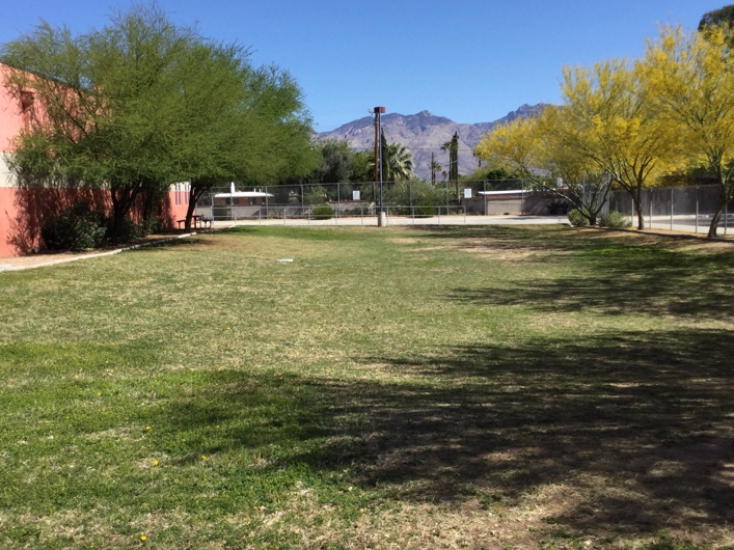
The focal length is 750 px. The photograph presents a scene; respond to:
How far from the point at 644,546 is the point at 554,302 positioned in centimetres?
1229

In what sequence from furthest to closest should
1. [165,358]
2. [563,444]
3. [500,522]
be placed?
[165,358] > [563,444] > [500,522]

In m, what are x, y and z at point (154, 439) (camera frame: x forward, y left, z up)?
(6.19, 1.79, -1.39)

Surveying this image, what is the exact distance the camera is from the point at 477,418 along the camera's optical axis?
6.91 m

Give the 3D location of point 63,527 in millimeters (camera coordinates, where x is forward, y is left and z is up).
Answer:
(4484, 1861, -1553)

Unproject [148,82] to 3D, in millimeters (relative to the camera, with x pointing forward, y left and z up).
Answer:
(24524, 7302, 6450)

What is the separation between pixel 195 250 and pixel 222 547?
24.0 m

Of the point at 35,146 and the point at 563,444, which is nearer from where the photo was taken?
the point at 563,444

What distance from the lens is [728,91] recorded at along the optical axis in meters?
25.6

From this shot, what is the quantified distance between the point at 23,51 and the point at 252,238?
15225 millimetres

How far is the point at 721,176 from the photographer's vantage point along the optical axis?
27744 millimetres

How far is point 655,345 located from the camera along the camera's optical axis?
11368mm

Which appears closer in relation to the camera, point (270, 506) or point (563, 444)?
point (270, 506)

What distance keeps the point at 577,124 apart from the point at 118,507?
36.0m

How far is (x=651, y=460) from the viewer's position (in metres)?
5.70

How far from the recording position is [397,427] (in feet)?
21.7

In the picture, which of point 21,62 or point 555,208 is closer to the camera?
point 21,62

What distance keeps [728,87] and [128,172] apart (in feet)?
65.7

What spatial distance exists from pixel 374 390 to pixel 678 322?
7912 mm

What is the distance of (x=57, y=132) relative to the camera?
23739 millimetres

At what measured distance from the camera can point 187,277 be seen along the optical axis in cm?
1951

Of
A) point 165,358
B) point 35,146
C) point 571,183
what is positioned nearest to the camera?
point 165,358

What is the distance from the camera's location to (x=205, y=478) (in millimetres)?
5308
